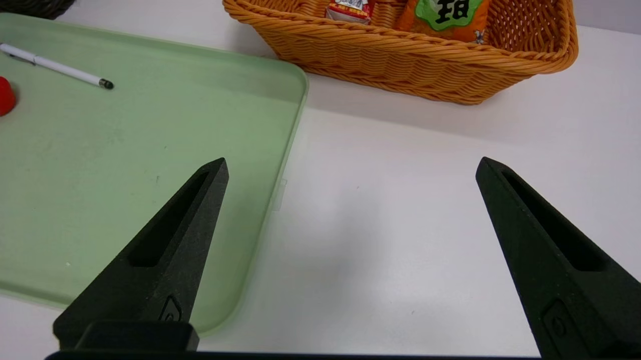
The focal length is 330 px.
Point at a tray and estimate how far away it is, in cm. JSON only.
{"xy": [125, 175], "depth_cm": 28.7}
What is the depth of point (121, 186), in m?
0.28
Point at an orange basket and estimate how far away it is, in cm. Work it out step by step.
Position in the image: (400, 64)
Opposite edges: (275, 52), (577, 52)
Apparent span = 577 - 275 = 302 px
Physical span ≈ 26.0 cm
Distance from the camera = focal length * physical span / apparent span = 330 * 26.0 / 302 = 28.4 cm
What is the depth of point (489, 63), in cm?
25.0
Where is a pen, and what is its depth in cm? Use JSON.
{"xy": [54, 66], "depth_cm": 33.6}
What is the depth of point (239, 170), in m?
0.29
